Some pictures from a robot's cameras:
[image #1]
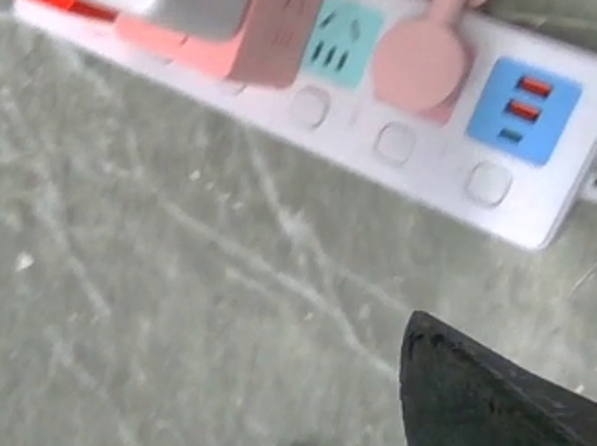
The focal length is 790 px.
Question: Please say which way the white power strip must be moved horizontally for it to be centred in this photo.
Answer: Left.

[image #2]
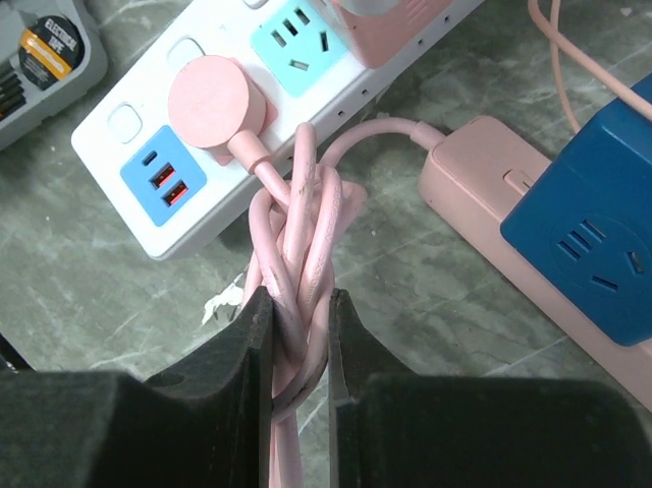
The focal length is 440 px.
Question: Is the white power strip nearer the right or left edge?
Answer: Left.

